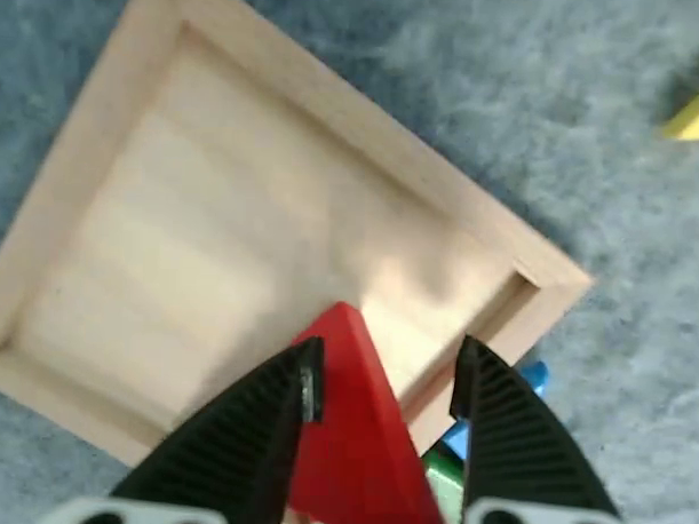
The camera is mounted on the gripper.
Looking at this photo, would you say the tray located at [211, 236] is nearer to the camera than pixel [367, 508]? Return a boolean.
false
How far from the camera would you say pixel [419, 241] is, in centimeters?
13.0 cm
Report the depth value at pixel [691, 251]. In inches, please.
5.1 in
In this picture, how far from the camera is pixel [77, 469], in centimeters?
16.1 cm
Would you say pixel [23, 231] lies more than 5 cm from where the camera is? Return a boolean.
true
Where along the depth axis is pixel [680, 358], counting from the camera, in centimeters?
14.1 cm
